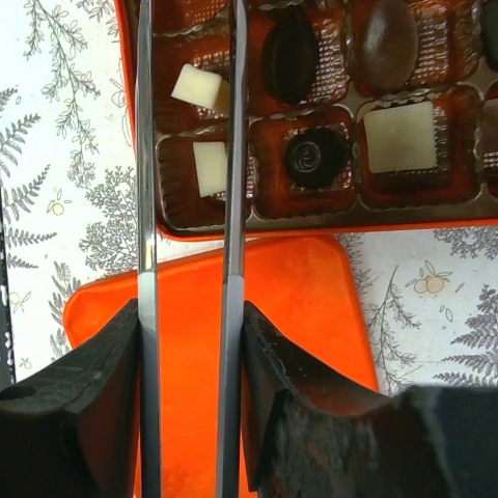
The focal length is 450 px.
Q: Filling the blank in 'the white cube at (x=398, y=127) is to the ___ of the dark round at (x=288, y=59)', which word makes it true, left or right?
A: right
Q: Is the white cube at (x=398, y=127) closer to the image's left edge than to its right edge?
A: no
